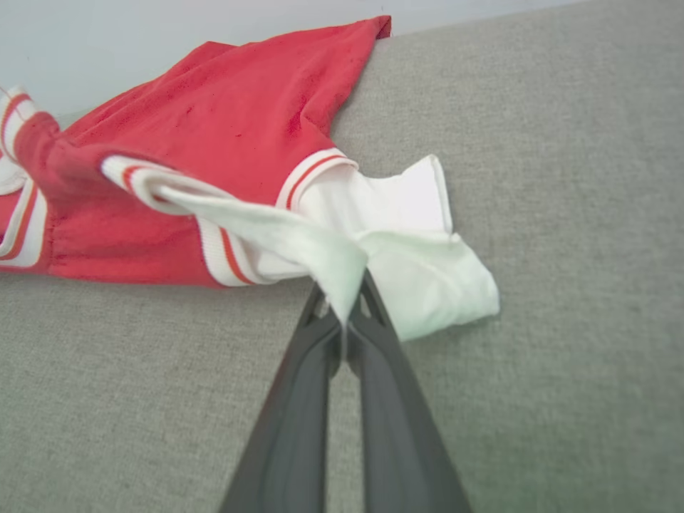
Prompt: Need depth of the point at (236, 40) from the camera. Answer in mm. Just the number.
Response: 469

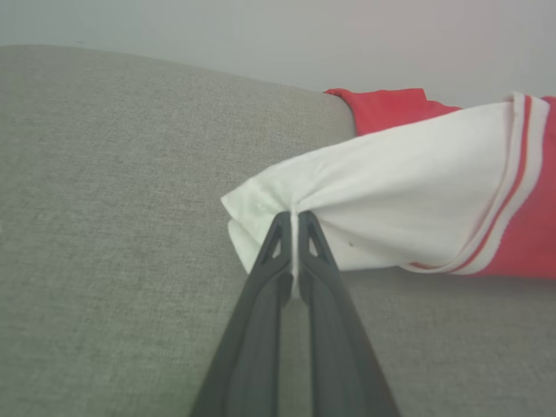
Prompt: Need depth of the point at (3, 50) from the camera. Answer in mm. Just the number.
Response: 293

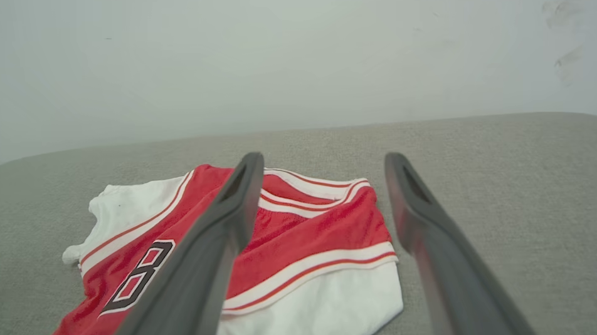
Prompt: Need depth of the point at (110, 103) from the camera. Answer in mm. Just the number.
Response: 703

